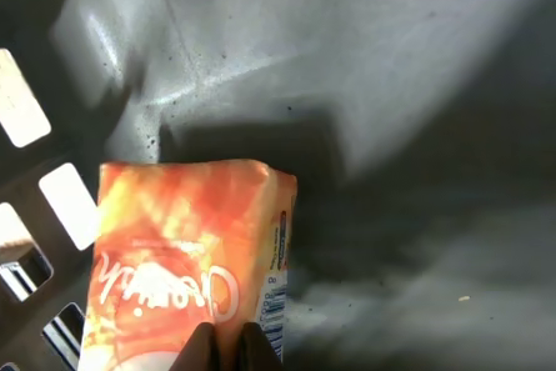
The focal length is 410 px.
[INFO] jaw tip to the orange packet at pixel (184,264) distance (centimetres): 2
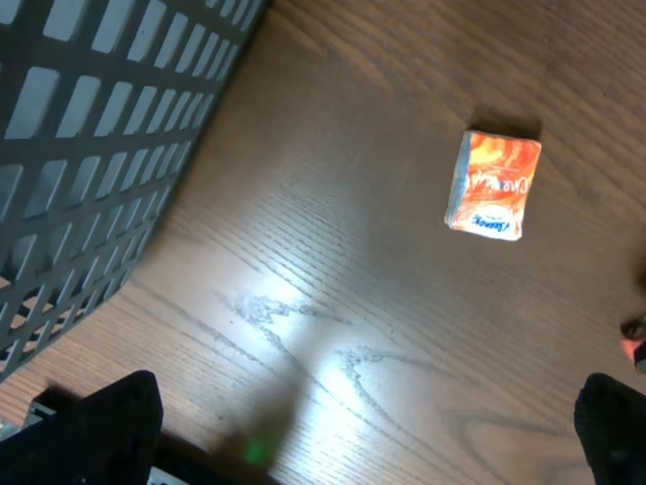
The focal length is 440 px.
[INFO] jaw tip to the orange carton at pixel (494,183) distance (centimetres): 25
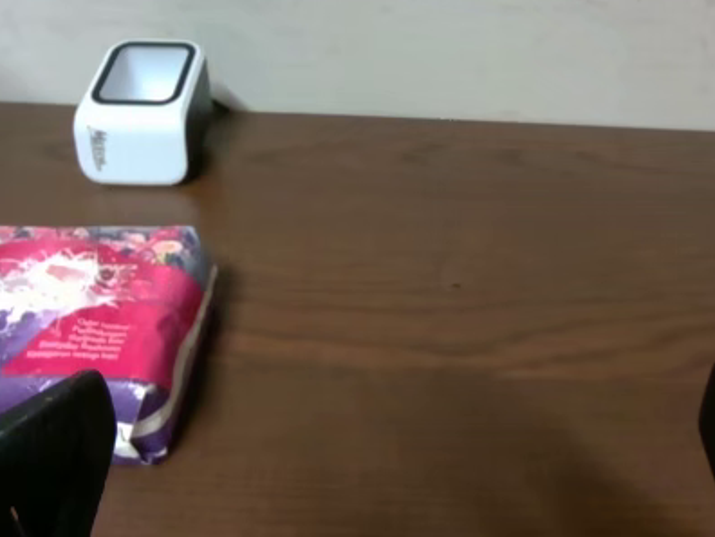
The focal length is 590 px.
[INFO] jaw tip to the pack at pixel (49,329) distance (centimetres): 22
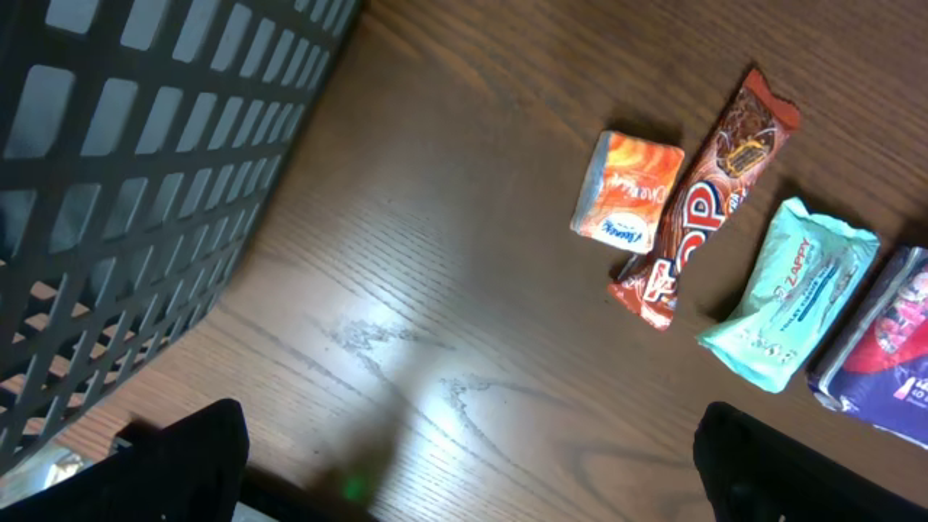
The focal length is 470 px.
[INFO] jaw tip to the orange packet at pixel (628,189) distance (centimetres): 25
